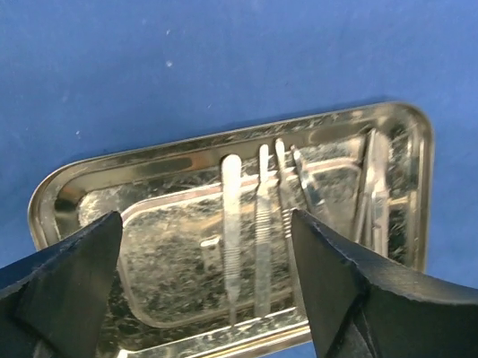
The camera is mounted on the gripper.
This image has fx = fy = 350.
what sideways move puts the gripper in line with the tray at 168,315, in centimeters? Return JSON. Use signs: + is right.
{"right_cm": -3.0}
